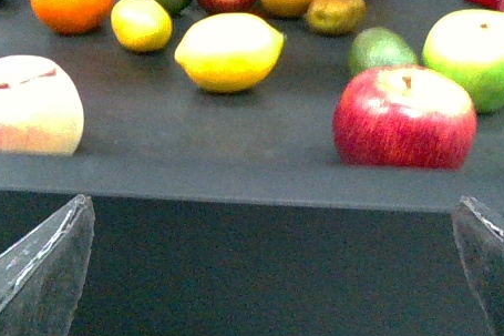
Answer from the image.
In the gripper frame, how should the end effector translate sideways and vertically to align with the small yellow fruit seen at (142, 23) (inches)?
The alignment correction needed for the small yellow fruit seen at (142, 23) in the gripper frame is 4.0 in to the left and 2.8 in down.
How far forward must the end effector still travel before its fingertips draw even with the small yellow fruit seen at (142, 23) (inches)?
The small yellow fruit seen at (142, 23) lies ahead of the gripper tips, along the gripper axis, by 13.7 in.
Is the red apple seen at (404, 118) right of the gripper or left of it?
Relative to my fingers, the red apple seen at (404, 118) is on my right.
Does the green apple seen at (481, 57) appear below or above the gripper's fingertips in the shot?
The green apple seen at (481, 57) appears above the gripper's fingertips in the shot.
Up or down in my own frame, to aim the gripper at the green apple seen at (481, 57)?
To aim directly at the green apple seen at (481, 57), the end effector must shift, in its own frame, down.
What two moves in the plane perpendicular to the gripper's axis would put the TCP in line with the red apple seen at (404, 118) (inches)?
In gripper coordinates, pointing the fingers straight at the red apple seen at (404, 118) calls for a shift of 3.2 in to the right and 1.9 in down.
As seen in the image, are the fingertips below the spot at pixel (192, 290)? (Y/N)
N.
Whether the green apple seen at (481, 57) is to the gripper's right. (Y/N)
Y
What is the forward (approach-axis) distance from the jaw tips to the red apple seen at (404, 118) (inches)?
The approach-axis offset between the TCP and the red apple seen at (404, 118) is 4.9 in.
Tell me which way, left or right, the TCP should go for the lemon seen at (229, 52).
The lateral correction needed for the lemon seen at (229, 52) is to the left.
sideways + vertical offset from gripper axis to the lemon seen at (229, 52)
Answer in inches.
To line the gripper up with the lemon seen at (229, 52) in its own frame, it should move 0.5 in to the left and 2.6 in down.
